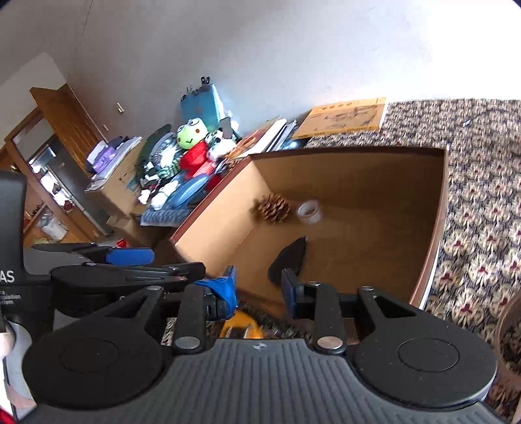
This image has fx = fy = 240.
1. Would the horizontal pixel coordinate of the centre be larger than that of the box at pixel x=382, y=199?
no
2. Drag the box at pixel x=382, y=199 horizontally toward the nearest side edge of the frame. Which of its sides is at the front, right or left?
right
